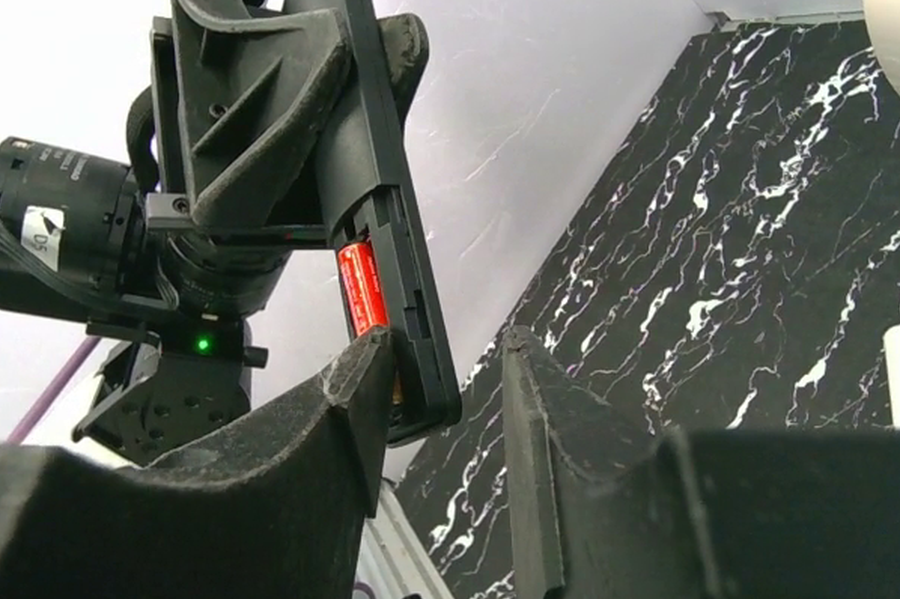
With the gripper as reference, the orange-red battery at [358, 276] sits to the left.
The distance between the lens and the orange-red battery at [358, 276] is 0.16 m.
